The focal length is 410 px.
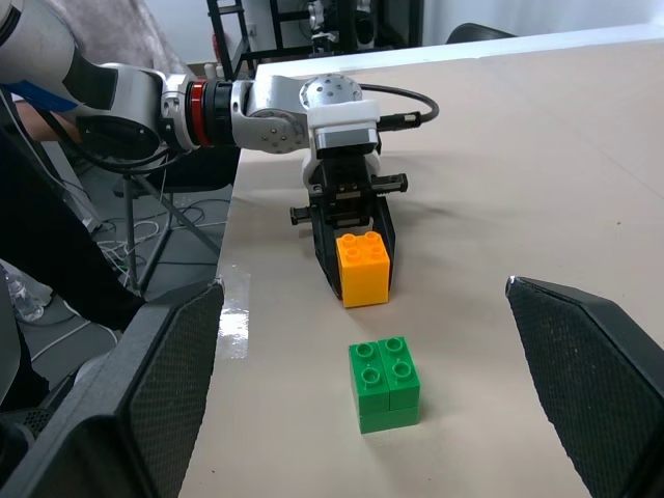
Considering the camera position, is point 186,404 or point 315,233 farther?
point 315,233

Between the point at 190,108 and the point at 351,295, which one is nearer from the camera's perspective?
the point at 351,295

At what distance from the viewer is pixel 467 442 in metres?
0.203

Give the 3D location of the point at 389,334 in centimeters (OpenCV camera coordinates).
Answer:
(3.9, 5.6, 26.0)

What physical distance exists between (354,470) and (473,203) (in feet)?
0.840

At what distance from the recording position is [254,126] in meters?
0.353

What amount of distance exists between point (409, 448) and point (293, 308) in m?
0.119

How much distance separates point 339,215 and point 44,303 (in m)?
1.632

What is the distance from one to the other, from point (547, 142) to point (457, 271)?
25.1 centimetres

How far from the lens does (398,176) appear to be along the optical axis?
32.0 centimetres

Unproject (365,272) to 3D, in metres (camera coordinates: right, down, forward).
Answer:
(0.024, 0.017, 0.263)

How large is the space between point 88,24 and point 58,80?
95.9 cm

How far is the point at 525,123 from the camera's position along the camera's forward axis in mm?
496

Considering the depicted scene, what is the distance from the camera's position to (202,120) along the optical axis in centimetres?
35.6

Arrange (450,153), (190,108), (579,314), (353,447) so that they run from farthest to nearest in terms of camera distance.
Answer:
(450,153)
(190,108)
(353,447)
(579,314)

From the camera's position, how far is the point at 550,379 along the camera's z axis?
0.083 meters

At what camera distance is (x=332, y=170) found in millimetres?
300

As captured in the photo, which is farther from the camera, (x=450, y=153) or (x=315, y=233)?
(x=450, y=153)

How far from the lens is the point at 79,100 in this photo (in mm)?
311

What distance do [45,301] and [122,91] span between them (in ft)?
5.017

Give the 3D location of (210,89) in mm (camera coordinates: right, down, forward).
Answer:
(-101, -134, 354)

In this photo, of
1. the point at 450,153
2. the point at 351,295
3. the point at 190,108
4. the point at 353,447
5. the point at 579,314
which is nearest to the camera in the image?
the point at 579,314

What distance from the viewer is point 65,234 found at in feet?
3.409
